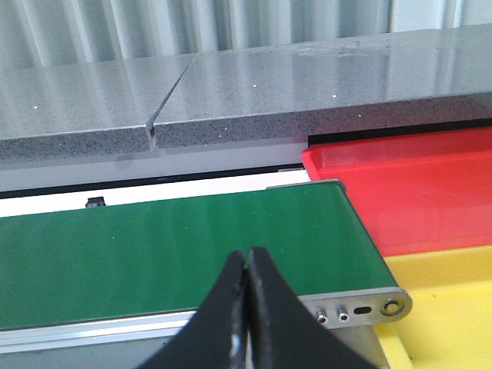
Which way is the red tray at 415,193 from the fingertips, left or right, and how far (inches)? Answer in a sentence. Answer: The arm's lateral step to align the jaws with the red tray at 415,193 is 8.3 in right.
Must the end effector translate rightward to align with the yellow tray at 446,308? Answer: Yep.
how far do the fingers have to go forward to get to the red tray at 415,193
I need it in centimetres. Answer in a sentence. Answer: Along where the gripper points, the separation between its tips and the red tray at 415,193 is 34.4 cm.
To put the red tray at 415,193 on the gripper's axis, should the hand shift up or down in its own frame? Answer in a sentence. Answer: In gripper coordinates, pointing straight at the red tray at 415,193 requires the gripper to move down.
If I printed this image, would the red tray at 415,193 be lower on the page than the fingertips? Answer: Nope.
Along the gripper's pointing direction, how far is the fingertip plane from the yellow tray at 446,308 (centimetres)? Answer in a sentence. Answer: Moving straight along its axis, the tool tip reaches the level of the yellow tray at 446,308 after 16.1 cm.
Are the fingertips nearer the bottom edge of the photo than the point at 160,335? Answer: Nope.
